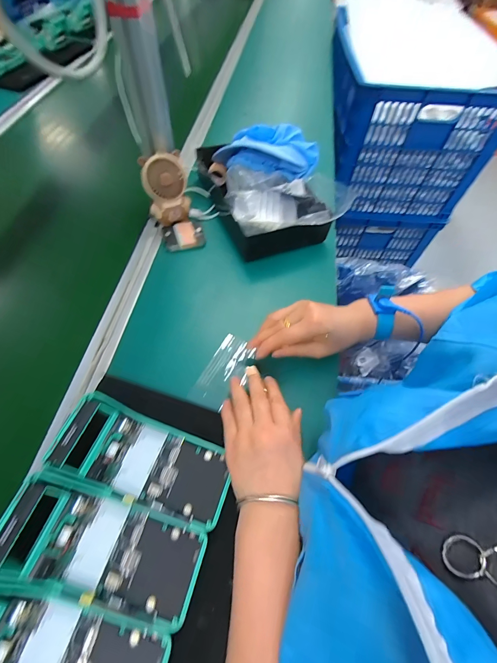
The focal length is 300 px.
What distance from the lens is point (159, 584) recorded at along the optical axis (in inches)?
10.79

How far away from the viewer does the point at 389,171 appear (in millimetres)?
966

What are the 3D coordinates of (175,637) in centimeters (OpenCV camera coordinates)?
(-6.1, 25.5, 25.4)

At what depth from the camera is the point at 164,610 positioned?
0.867ft

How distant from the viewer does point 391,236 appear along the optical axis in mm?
1153

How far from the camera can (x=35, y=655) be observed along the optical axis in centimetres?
24.6

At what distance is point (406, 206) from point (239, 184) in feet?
2.585

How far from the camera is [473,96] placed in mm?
761

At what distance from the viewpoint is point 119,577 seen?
274mm

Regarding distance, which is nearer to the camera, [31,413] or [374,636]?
[374,636]

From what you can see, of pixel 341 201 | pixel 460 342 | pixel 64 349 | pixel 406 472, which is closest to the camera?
pixel 406 472

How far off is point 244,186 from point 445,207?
0.867 m

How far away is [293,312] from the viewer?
0.370 metres

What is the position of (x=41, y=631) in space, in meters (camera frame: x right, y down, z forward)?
(-0.172, 0.250, 0.254)

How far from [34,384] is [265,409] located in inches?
23.62

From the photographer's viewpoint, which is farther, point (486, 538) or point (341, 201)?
point (341, 201)

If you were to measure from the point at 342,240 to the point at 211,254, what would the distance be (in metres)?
0.834

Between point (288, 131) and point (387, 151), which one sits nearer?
point (288, 131)

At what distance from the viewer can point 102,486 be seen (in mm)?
298

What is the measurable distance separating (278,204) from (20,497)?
516 millimetres

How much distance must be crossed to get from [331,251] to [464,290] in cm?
22.5

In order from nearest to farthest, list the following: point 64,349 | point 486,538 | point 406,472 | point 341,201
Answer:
point 486,538
point 406,472
point 64,349
point 341,201

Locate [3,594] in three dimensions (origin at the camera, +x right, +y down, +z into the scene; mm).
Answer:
(-192, 206, 239)
